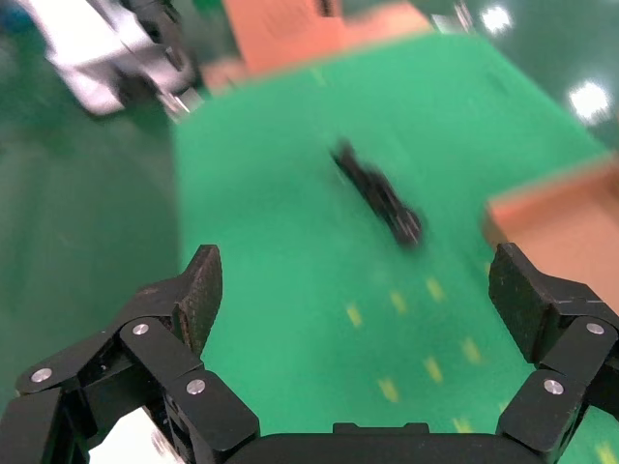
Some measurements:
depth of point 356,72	716 millimetres
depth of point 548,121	580 millimetres
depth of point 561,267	447 millimetres
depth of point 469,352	411 millimetres
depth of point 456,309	440 millimetres
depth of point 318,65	741 millimetres
